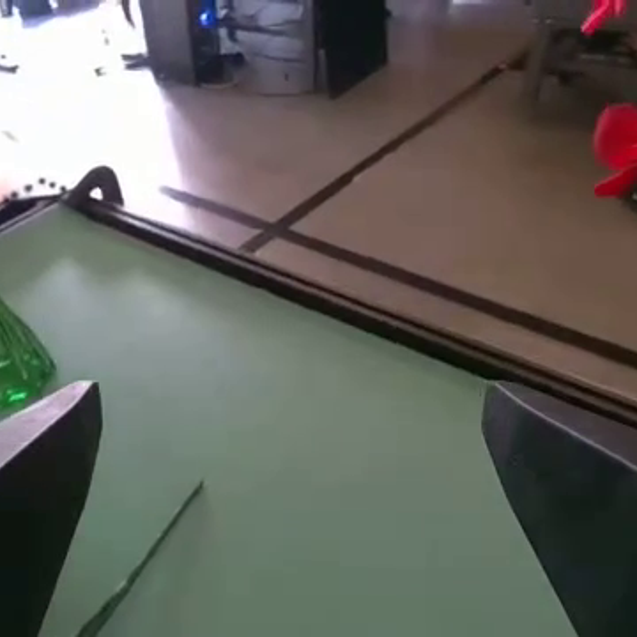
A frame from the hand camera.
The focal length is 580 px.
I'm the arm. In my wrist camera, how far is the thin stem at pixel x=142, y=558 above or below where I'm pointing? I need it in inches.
8.0 inches down

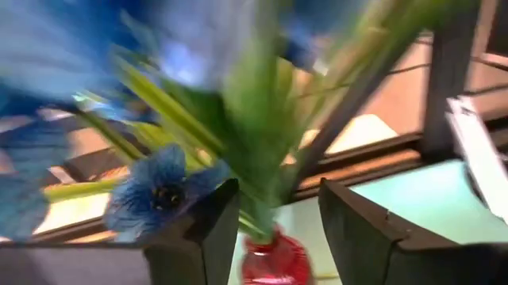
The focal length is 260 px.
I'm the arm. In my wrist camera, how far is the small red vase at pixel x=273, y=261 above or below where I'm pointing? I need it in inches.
3.3 inches down

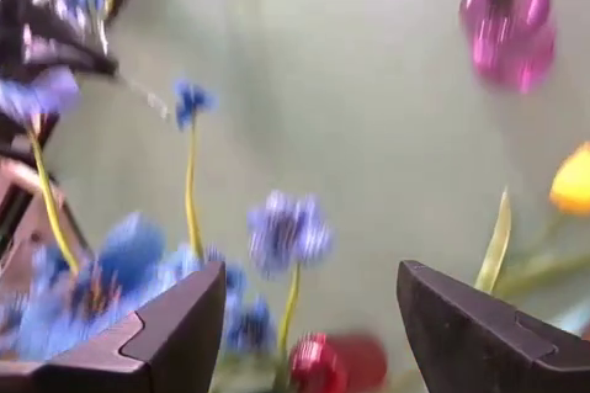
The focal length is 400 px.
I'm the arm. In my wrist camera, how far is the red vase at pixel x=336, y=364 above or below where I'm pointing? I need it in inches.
6.6 inches down

